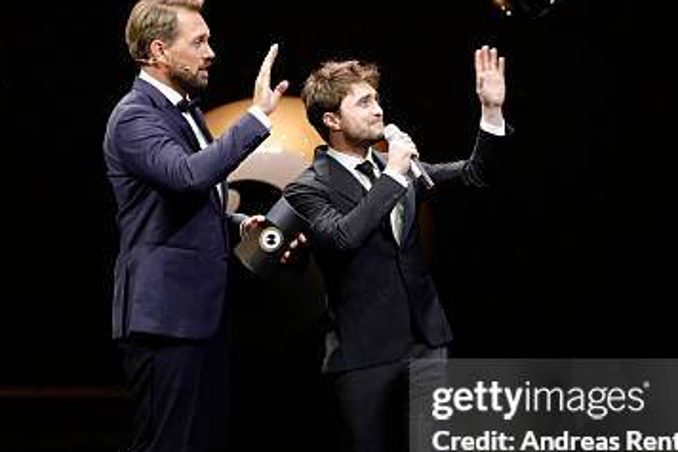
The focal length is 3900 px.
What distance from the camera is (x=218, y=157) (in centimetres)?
866

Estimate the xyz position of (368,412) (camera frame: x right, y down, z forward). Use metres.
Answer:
(0.07, 0.44, 9.27)

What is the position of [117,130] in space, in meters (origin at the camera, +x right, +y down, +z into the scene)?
(-0.51, -0.22, 8.99)

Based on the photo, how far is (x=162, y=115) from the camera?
9.06 m

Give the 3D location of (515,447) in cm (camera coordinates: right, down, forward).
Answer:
(88, 110, 1946)

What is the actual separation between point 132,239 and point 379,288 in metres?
0.63

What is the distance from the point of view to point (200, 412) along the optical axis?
921 cm

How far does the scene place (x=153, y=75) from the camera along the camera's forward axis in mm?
9214

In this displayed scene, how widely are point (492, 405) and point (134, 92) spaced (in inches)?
472

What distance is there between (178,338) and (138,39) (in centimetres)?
75

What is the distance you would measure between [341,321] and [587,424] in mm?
11176

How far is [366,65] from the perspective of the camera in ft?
31.3

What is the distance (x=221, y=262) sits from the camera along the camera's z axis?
9.15 metres

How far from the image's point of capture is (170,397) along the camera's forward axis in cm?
898

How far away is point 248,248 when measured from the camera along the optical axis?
9.30m

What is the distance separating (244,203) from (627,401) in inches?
163

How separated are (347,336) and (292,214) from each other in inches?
13.0

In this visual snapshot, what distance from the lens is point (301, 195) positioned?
9.45 metres
